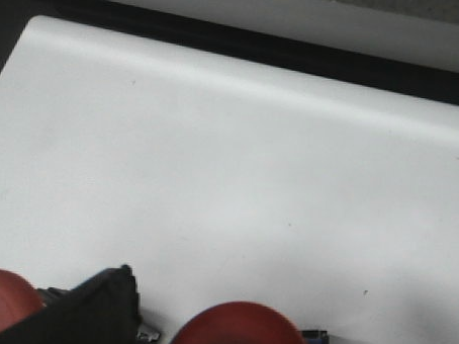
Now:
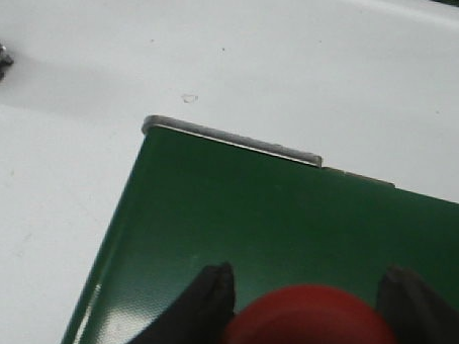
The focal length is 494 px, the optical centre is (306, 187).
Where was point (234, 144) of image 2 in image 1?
out of view
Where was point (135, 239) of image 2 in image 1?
out of view
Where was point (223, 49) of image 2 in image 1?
out of view
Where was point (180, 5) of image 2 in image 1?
[403, 218]
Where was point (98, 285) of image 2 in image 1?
out of view
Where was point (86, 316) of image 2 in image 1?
out of view
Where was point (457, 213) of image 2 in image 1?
out of view
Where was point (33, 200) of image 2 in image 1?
out of view
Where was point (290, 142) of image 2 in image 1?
out of view
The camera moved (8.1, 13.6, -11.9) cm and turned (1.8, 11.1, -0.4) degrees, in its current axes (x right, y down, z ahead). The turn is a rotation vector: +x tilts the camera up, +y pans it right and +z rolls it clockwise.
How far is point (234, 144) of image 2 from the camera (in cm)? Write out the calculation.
Match in image 1: out of view, so can't triangulate
Depth ≈ 21.3 cm
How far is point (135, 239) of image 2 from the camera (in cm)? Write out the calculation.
Match in image 1: out of view, so can't triangulate
Depth ≈ 19.6 cm
